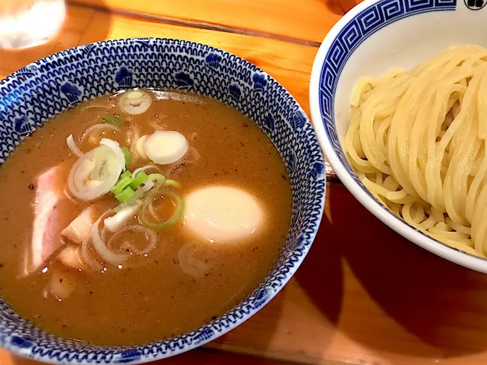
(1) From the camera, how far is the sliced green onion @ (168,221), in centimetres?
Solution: 30.1cm
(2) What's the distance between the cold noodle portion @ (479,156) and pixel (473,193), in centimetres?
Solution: 2.5cm
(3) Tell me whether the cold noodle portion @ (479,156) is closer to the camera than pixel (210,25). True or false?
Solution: True
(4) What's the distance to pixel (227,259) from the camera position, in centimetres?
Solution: 29.3cm
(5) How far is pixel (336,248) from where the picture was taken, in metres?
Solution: 0.333m
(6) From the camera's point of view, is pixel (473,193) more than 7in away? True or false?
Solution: True
